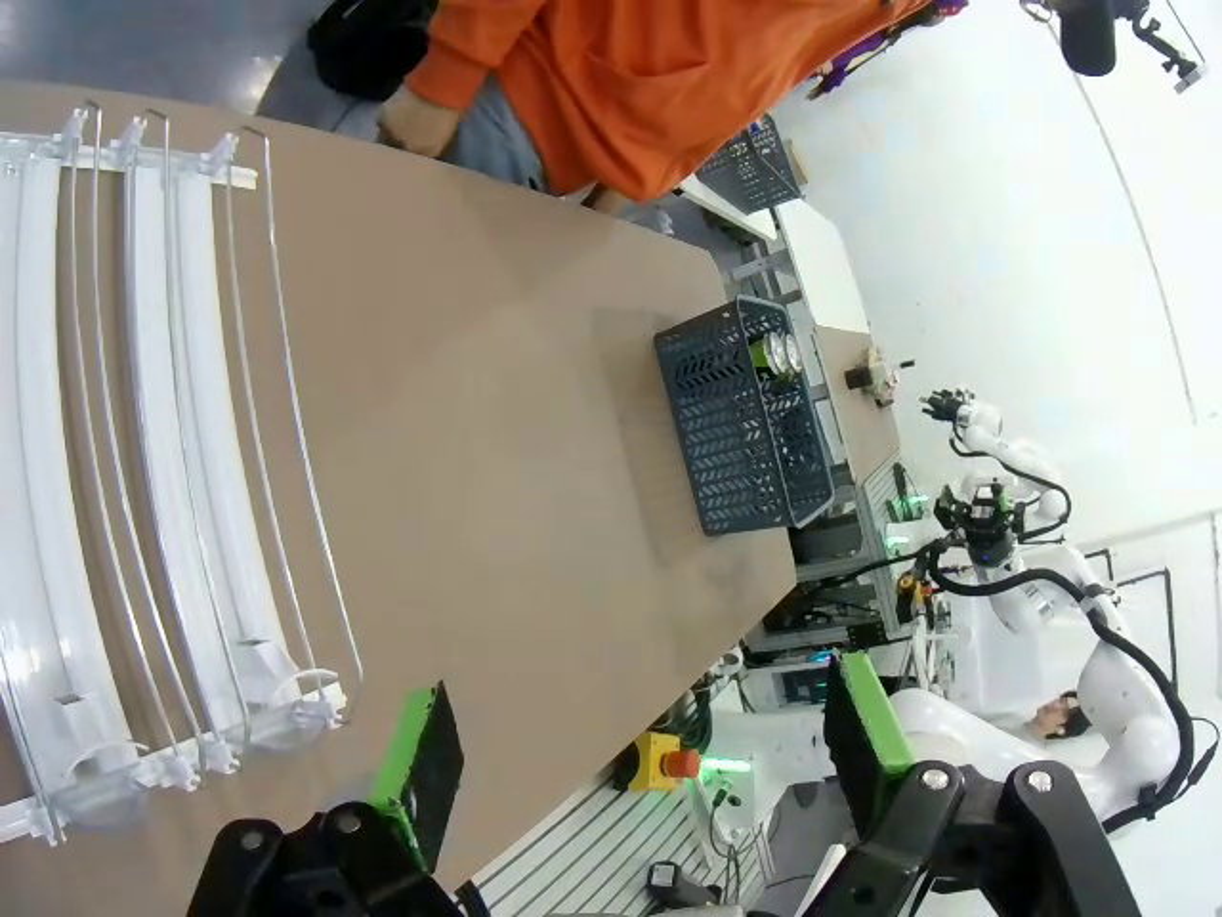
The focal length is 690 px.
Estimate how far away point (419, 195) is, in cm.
57.2
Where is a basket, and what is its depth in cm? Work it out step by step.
Location: (749, 425)
Endpoints: (717, 310), (774, 527)
Size in the image = sqrt((774 - 717)**2 + (527 - 310)**2) = 224 px
Physical size ~ 27.1 cm
Depth = focal length * physical size / size in the image = 690 * 27.1 / 224 = 83.5 cm
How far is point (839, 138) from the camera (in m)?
3.856
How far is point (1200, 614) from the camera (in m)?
2.903
